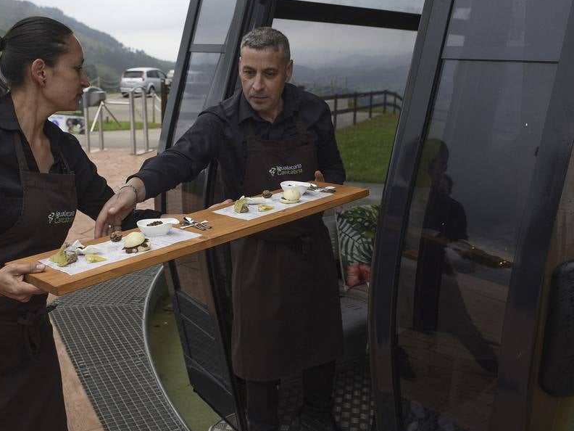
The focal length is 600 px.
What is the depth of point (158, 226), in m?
1.846
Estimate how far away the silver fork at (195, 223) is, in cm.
196.3
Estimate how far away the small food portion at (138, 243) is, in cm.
171.5
